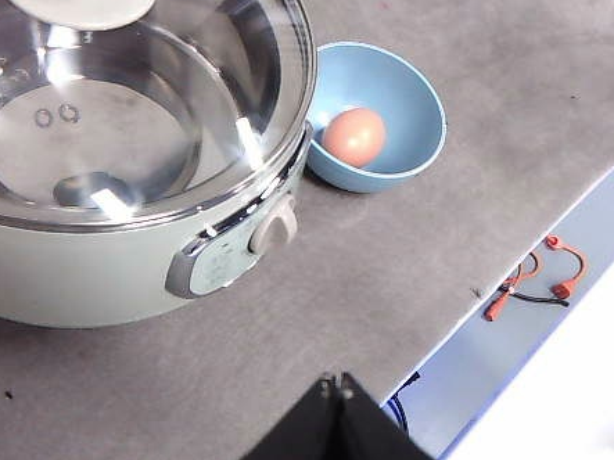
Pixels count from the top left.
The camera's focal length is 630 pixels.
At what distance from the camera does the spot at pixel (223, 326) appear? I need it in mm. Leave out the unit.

409

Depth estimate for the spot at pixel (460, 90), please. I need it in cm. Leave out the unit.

56.9

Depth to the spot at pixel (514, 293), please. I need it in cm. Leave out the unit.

138.6

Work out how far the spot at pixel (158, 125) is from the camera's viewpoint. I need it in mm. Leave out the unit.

423

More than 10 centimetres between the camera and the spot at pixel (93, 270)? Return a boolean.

true

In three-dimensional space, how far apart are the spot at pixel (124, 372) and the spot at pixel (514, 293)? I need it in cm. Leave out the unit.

116.0

